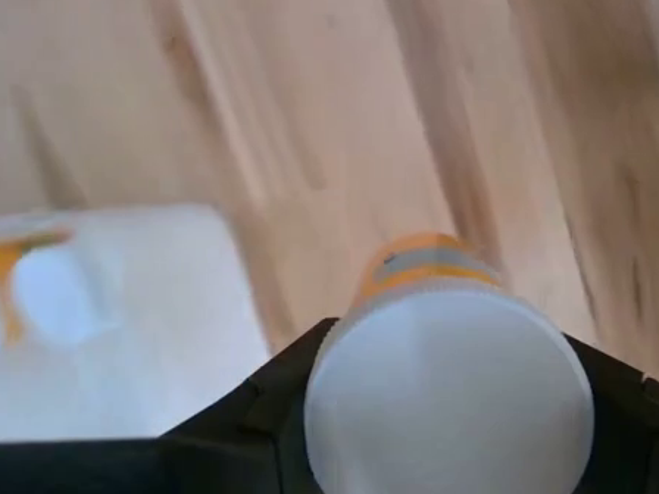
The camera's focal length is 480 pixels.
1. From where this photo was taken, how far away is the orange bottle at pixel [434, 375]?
Maybe 7.1 cm.
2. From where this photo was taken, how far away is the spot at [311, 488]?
Maybe 7.6 cm.
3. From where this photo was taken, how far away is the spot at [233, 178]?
Maybe 23.0 cm.
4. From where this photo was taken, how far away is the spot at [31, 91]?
Maybe 26.1 cm.
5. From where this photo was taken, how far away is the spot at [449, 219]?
Maybe 19.6 cm.
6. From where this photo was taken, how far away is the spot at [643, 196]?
Maybe 16.5 cm.
